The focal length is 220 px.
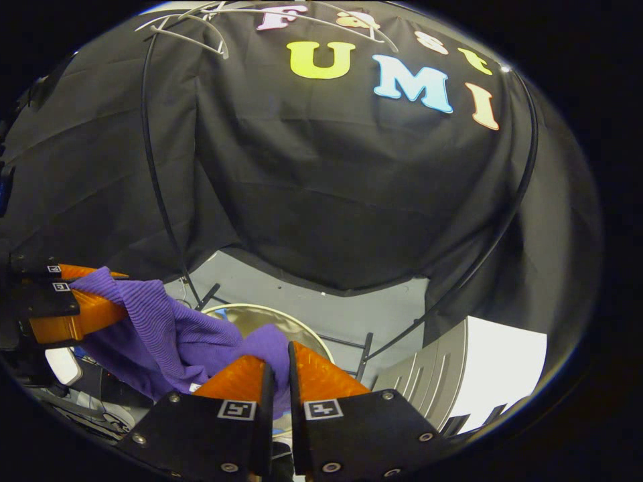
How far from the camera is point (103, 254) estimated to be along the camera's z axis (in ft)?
1.806

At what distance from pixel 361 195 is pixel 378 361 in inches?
36.08

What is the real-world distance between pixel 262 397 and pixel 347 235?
913 mm

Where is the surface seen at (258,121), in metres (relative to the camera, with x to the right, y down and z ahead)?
(-0.232, -0.568, 0.737)

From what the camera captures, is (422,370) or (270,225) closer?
(422,370)

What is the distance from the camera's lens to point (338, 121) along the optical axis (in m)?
0.715

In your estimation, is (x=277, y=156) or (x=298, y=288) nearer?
(x=277, y=156)

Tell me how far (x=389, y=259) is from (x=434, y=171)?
522mm

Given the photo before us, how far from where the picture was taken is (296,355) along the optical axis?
0.366ft

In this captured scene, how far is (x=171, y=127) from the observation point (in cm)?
65.8

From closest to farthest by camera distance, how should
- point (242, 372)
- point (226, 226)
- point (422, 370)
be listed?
point (242, 372)
point (422, 370)
point (226, 226)

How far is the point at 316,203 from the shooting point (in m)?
0.892

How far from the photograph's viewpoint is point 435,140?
2.303ft

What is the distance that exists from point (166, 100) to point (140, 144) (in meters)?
0.273

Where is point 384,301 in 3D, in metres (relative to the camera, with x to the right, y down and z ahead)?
(0.388, 0.403, 1.209)

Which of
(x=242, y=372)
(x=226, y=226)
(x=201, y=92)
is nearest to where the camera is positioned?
(x=242, y=372)

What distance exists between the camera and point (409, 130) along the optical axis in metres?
0.700

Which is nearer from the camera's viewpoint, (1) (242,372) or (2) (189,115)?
(1) (242,372)

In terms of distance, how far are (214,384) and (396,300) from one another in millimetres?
1303

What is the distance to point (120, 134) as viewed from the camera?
0.448 m

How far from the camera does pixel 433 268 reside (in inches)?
44.95

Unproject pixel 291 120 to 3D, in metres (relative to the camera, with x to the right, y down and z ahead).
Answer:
(-0.093, -0.548, 0.728)

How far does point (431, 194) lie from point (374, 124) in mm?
401
